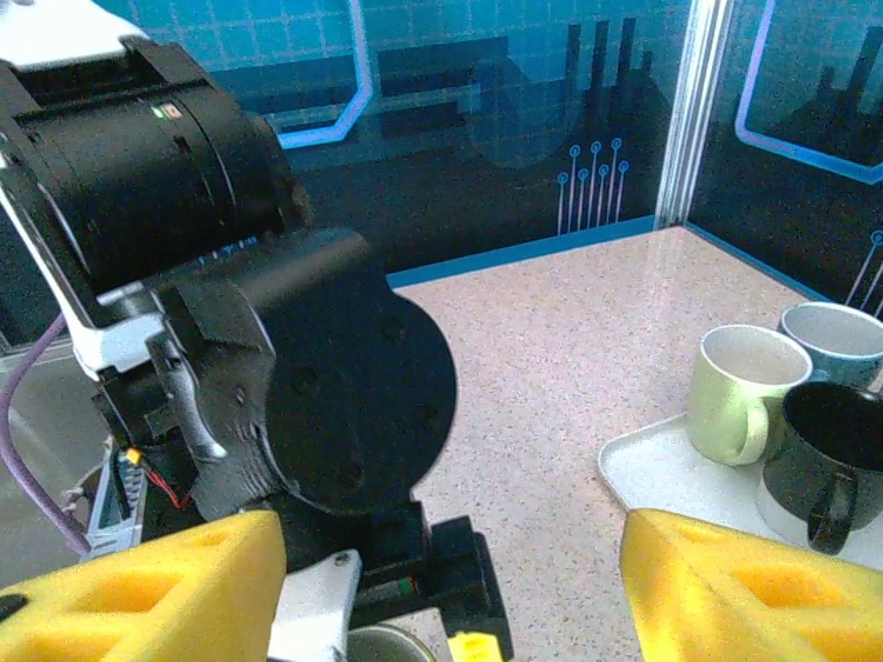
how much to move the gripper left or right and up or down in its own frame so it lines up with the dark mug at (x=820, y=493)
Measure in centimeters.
Right by 25.4 cm, down by 18.4 cm.
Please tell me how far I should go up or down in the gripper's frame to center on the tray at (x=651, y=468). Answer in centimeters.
Down by 24.2 cm.
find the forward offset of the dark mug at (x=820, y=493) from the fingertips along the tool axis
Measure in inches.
8.3 in.
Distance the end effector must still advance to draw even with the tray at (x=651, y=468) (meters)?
0.308 m.
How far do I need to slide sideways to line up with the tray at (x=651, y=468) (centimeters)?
Right by 18.1 cm.
